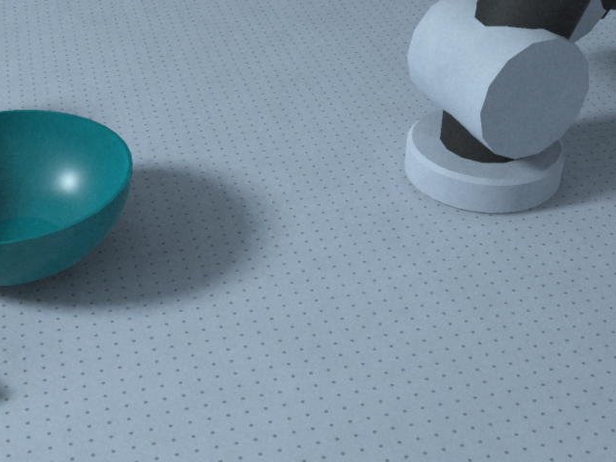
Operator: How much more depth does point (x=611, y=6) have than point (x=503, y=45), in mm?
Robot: Depth difference is 163 millimeters.
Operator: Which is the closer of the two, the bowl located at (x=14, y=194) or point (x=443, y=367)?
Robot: Point (x=443, y=367) sits closer.
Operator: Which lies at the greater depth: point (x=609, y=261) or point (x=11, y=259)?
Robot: Point (x=609, y=261).
